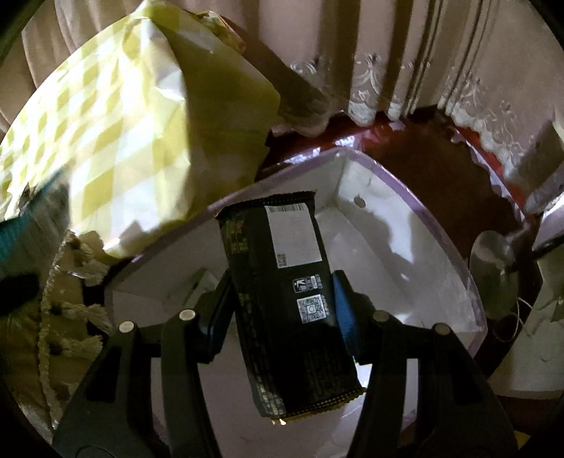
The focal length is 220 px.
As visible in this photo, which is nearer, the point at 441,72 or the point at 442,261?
the point at 442,261

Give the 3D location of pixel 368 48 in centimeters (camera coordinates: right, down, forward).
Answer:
(29.5, -60.5, 54.4)

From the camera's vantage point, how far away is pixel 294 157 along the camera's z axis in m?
1.04

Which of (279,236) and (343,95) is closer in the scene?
(279,236)

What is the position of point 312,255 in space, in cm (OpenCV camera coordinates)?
(1.4, 1.9, 11.4)

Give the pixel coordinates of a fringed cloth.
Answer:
(63, 309)

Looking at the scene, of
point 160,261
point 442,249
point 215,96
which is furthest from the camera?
point 215,96

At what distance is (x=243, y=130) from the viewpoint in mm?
376

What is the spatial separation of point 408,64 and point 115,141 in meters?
0.99

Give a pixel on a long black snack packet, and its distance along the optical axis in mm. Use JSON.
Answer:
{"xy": [286, 292], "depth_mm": 102}

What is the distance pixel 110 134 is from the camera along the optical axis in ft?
0.71

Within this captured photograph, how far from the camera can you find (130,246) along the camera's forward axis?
0.505ft

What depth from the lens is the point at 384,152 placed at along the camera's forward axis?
3.351 ft

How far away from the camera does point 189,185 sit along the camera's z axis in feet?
0.55

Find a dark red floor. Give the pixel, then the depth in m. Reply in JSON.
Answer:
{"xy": [440, 169], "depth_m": 0.961}

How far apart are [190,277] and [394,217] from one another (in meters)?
0.25

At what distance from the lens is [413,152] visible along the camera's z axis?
101.4 centimetres

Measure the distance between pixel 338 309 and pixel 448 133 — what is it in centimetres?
159.1

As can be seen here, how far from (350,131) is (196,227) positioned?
107.9 cm

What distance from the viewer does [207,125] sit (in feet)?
1.05
